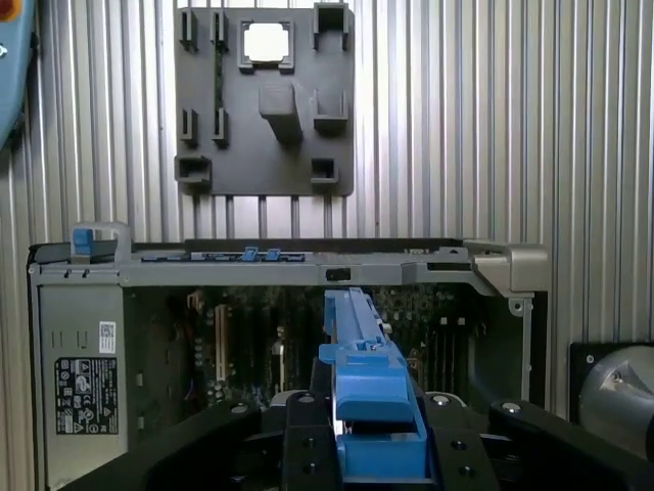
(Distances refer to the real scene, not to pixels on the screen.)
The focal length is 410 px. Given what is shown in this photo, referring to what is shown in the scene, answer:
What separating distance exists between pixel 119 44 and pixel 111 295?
0.34m

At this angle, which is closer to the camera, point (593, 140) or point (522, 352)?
point (522, 352)

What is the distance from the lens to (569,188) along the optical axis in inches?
19.70

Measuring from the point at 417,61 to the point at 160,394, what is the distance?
47.6 centimetres

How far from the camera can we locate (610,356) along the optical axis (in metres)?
0.50

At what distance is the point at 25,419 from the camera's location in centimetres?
50.1

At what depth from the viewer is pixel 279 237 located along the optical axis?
0.49 meters

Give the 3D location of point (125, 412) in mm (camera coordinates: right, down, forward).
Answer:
(-164, 131, 327)

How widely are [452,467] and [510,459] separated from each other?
0.04 meters

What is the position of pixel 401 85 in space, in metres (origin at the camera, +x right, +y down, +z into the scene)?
(0.092, -0.204, 0.496)

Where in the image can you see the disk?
[360, 349]

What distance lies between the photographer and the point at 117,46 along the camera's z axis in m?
0.49

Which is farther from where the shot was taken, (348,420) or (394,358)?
(394,358)

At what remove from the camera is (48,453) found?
0.33m

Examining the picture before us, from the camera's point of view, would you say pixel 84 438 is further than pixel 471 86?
No

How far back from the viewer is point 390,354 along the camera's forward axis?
13.3 cm

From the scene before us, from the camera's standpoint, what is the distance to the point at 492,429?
114mm

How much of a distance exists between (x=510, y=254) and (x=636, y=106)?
332 mm
